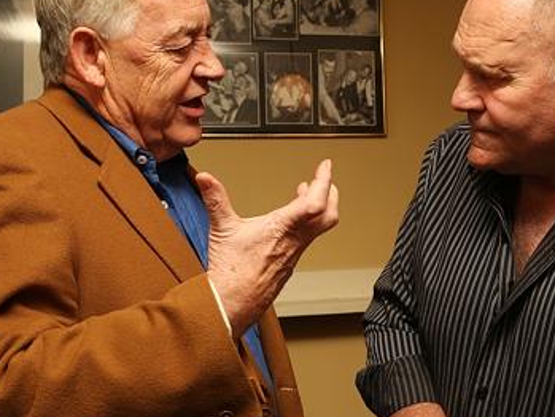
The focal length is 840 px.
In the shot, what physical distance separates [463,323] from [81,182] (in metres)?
0.64

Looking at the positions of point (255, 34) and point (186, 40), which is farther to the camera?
point (255, 34)

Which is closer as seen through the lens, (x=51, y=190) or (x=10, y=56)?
(x=51, y=190)

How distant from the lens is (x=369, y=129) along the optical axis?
343cm

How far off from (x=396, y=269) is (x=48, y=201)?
71 cm

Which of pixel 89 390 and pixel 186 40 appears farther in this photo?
pixel 186 40

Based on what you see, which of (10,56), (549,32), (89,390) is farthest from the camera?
(10,56)

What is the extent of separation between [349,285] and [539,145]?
2.07 meters

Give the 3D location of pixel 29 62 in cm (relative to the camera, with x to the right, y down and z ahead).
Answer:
(-91, -54, 319)

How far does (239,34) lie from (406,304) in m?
2.03

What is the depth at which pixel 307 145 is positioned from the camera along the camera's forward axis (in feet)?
11.1

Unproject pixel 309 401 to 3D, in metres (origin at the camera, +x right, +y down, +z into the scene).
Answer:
(0.13, 0.76, 3.33)

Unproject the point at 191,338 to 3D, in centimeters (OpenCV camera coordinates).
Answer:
(-10, 15, 97)

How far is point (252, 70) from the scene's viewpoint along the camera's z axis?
11.0ft

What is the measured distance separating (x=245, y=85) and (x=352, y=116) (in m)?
0.45

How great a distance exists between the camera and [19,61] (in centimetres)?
319

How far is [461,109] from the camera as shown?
1320 mm

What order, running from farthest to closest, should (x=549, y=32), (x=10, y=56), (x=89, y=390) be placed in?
(x=10, y=56) → (x=549, y=32) → (x=89, y=390)

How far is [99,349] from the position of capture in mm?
960

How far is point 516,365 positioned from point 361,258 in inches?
85.7

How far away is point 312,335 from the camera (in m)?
3.33

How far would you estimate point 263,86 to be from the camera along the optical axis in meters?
3.35

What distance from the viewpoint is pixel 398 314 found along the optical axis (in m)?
1.54
